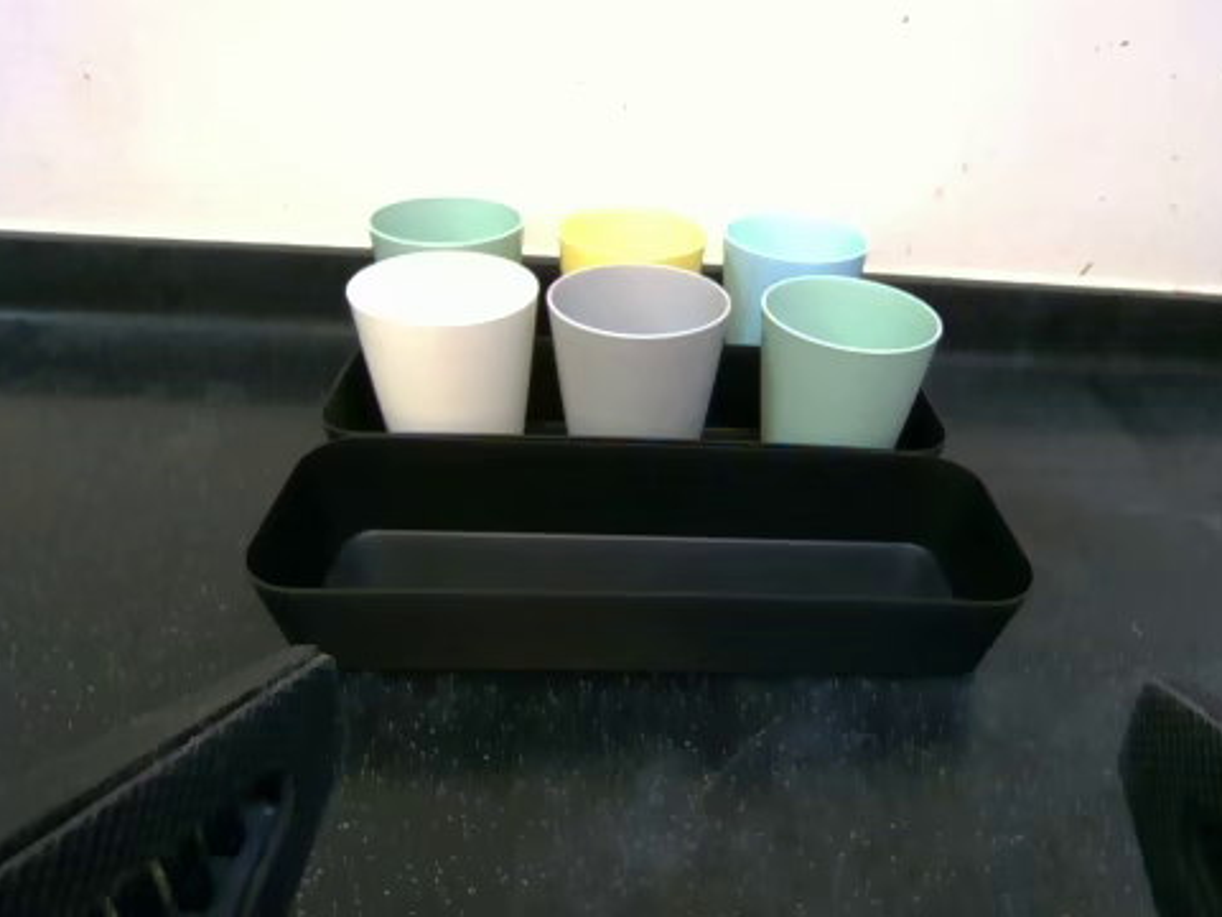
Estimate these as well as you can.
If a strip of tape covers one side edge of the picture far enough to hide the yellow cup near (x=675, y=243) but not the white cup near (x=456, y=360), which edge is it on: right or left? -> right
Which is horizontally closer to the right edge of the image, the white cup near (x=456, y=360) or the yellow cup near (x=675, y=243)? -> the yellow cup
